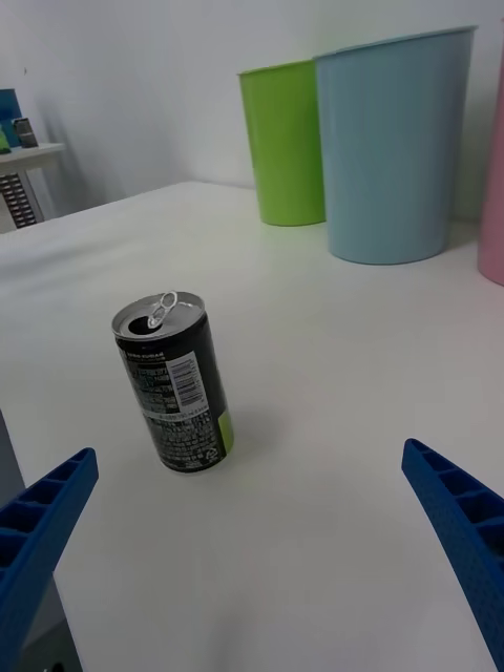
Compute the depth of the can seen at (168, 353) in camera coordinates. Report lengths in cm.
Maybe 21.3 cm.

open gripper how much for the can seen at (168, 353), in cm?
Maybe 4.8 cm.

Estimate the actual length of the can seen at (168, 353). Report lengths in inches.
4.4 in.

